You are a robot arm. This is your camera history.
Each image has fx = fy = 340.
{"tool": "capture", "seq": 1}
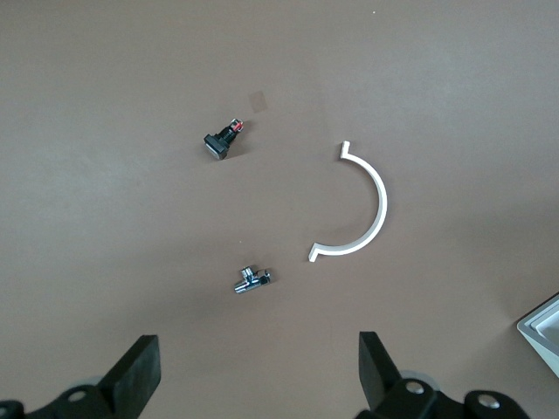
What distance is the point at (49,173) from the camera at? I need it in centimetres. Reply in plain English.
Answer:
The depth is 55.7 centimetres.
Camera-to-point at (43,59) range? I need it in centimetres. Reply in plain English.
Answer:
It's roughly 53.1 centimetres from the lens.
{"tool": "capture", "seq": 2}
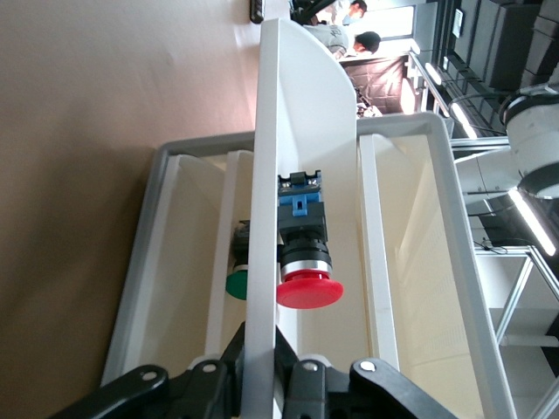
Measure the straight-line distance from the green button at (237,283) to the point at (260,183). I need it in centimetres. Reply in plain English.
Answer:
Somewhere around 14.2 centimetres.
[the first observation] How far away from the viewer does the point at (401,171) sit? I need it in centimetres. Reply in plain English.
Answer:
It's roughly 53.0 centimetres from the lens.
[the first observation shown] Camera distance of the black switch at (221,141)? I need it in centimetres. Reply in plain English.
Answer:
50.1 centimetres, roughly.
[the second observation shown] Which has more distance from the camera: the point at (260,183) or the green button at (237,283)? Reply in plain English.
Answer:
The green button at (237,283) is more distant.
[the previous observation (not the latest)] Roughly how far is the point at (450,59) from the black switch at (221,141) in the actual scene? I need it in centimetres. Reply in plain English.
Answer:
Around 36.4 centimetres.
